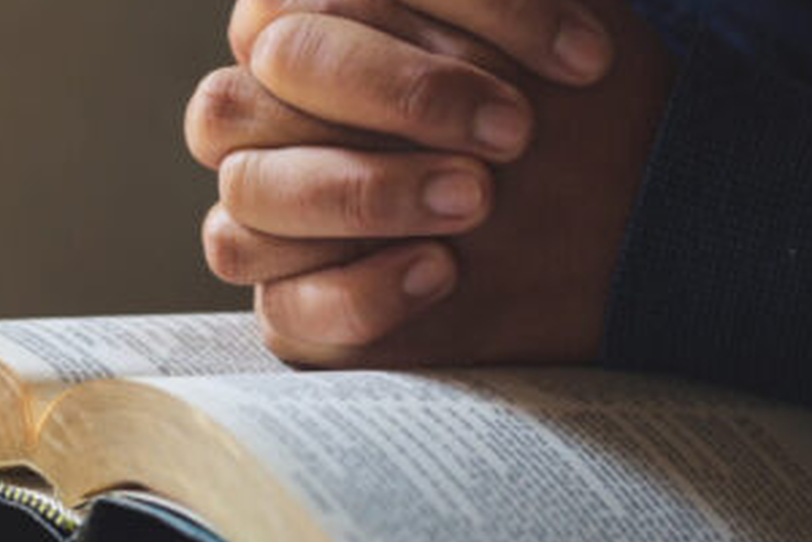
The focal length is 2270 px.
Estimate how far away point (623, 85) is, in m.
0.50
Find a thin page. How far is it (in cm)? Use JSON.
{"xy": [591, 483], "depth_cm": 42.3}
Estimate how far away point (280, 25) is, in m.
0.51
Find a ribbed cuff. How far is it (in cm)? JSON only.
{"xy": [772, 228], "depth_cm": 48.2}
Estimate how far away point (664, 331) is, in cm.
49.1
